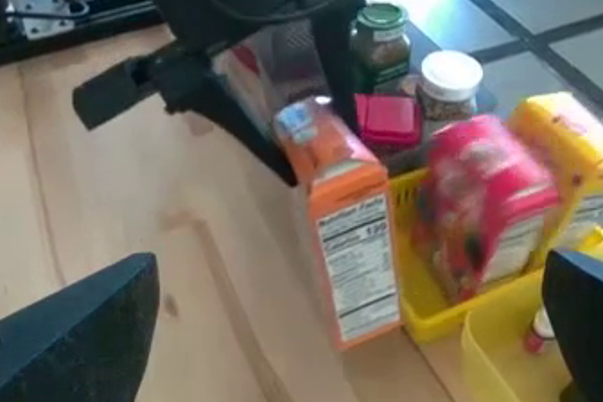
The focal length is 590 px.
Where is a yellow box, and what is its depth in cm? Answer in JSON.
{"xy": [591, 160], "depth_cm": 33.8}
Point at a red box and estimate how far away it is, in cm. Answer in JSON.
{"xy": [490, 187], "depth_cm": 33.0}
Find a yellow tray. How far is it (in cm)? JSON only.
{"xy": [440, 327], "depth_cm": 36.2}
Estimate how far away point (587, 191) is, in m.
0.344
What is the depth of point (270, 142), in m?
0.296
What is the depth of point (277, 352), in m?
0.402
